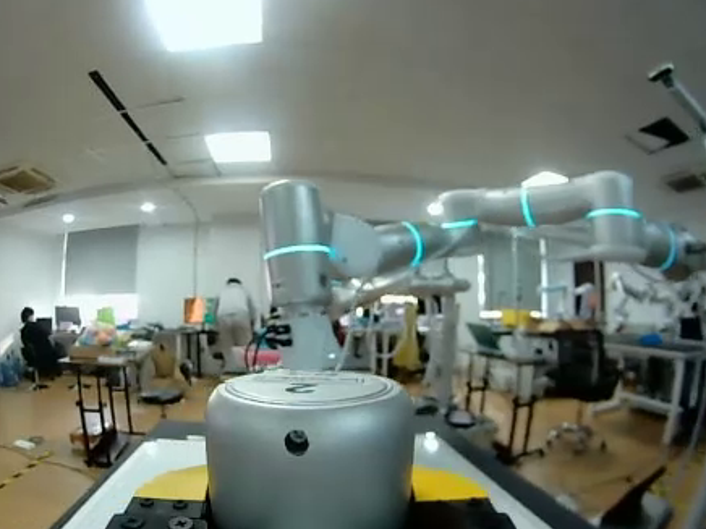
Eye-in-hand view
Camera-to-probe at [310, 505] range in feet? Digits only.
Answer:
0.2
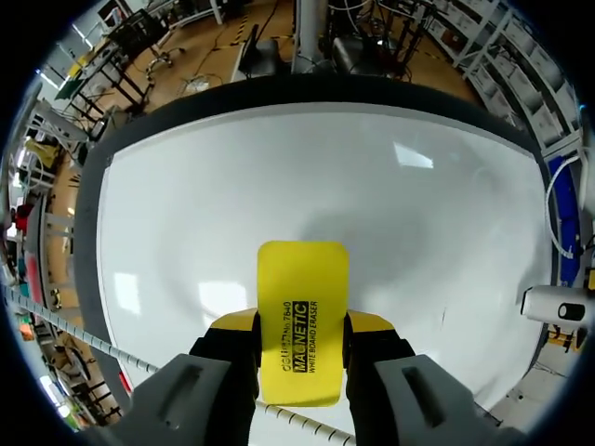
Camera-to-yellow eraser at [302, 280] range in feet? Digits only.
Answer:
0.3
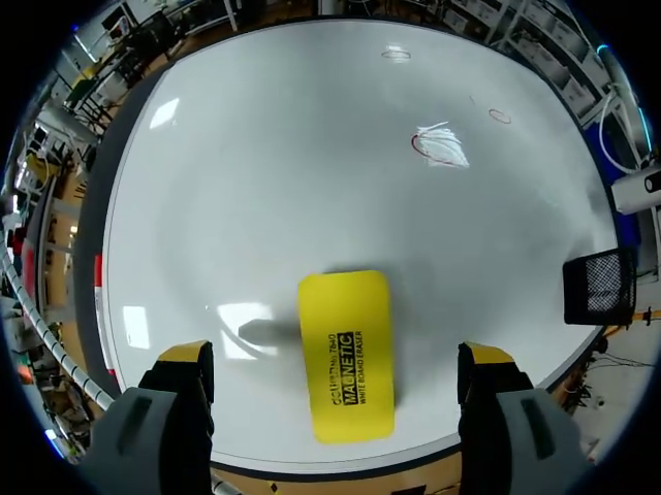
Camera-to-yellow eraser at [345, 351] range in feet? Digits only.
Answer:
0.4
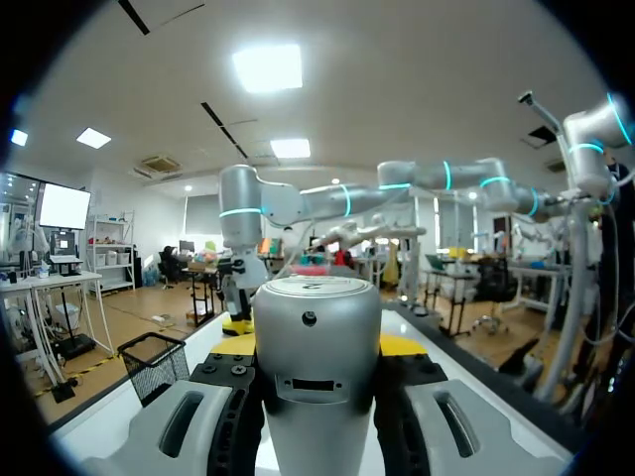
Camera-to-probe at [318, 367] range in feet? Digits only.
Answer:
0.2
